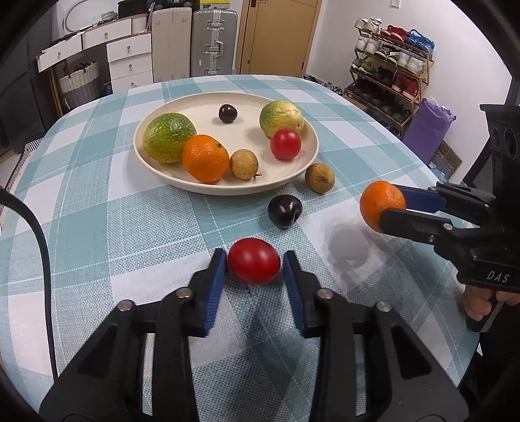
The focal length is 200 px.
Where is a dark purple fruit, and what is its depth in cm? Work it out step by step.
Position in the image: (284, 208)
Edges: (272, 221), (296, 197)
Apparent size = √((296 - 272)² + (221 - 197)²) = 34 px
Real size ≈ 3.0 cm
Depth = focal length · real size / apparent size = 200 · 3.0 / 34 = 17.6 cm
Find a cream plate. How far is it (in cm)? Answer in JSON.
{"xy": [201, 109], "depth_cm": 29.7}
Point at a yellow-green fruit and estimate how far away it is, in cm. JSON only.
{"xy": [165, 138], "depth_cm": 17.3}
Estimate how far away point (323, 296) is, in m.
0.076
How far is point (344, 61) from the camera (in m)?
1.930
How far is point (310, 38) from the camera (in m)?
2.109
